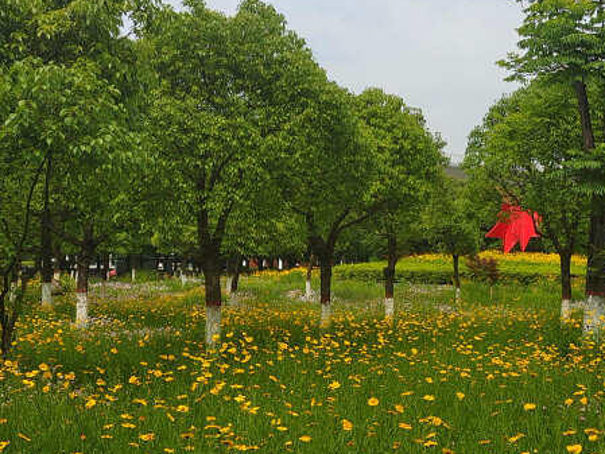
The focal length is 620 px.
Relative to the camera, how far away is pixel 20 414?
7.24 meters

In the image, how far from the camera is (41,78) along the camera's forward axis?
828 cm

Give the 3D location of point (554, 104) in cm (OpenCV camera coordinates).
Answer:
(693, -335, 1660)

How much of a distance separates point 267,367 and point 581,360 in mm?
5445

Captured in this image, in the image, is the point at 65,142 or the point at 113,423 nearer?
the point at 113,423

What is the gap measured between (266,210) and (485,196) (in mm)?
7750

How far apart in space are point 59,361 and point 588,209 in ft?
45.7

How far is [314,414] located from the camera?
734 cm

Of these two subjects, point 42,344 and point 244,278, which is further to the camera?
point 244,278

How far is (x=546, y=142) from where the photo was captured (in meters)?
16.0

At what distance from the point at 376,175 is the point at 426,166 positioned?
11.7ft

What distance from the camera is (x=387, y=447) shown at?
6.17 meters

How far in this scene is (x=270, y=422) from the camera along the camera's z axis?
7010mm

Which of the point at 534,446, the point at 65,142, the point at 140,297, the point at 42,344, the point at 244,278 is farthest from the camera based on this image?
the point at 244,278

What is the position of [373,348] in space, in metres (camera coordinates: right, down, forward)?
(1.51, 2.52, 12.75)

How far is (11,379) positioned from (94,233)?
42.3 feet

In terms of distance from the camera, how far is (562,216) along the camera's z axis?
56.4 feet

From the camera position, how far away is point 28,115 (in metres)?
7.92

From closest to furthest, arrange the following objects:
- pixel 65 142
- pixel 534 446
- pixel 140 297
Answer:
1. pixel 534 446
2. pixel 65 142
3. pixel 140 297

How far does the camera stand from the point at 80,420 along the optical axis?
7117 millimetres

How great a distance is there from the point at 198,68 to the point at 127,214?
3414 mm

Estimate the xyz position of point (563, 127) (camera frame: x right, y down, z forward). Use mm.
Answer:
(6925, -2626, 15967)

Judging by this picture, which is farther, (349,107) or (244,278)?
(244,278)
